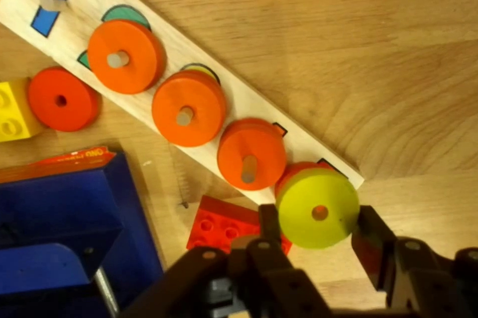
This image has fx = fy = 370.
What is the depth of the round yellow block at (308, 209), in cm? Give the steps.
Actual size ≈ 3.4 cm
Edges: (279, 215), (358, 200)
Apparent size = √((358 - 279)² + (215 - 200)²) = 80 px
Depth = focal length × actual size / apparent size = 370 × 3.4 / 80 = 15.7 cm
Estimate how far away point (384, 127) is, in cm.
21.8
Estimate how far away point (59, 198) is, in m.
0.21
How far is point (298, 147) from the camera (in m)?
0.21
